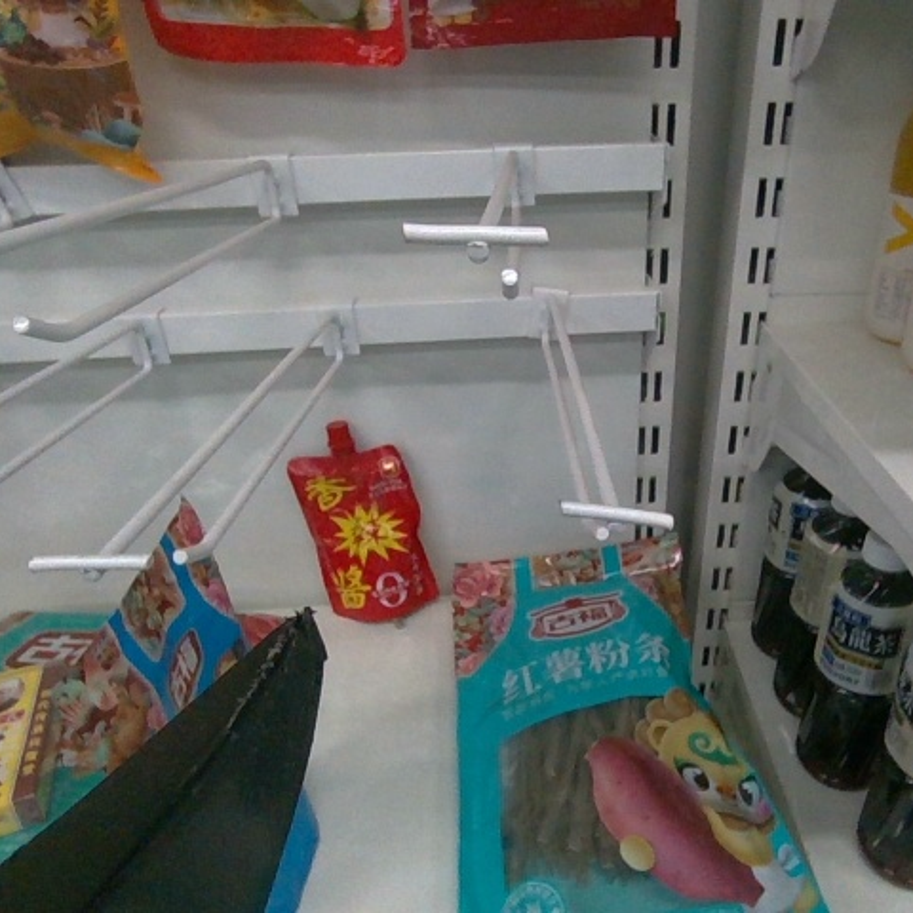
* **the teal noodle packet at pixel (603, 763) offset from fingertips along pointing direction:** 0.238 meters
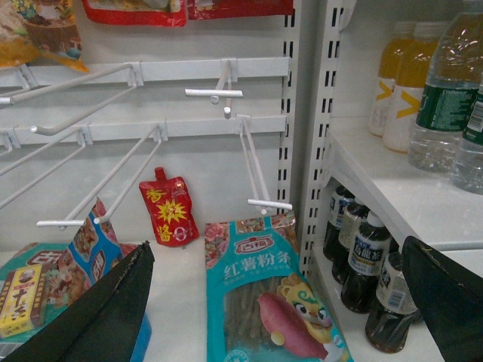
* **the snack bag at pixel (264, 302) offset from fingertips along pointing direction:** 0.238 meters
